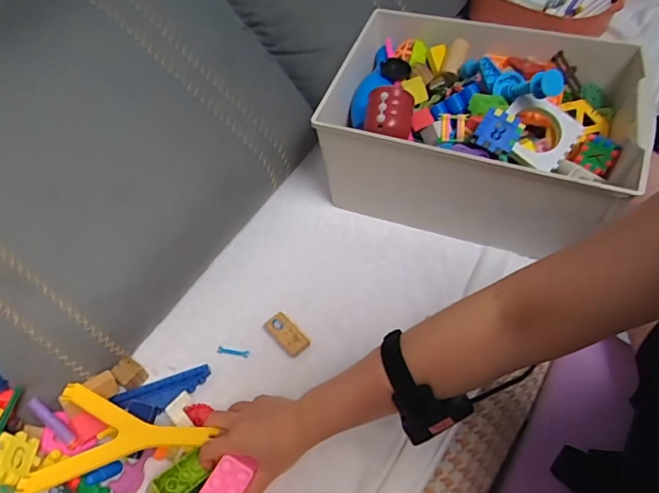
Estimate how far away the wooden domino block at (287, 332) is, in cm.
61.5
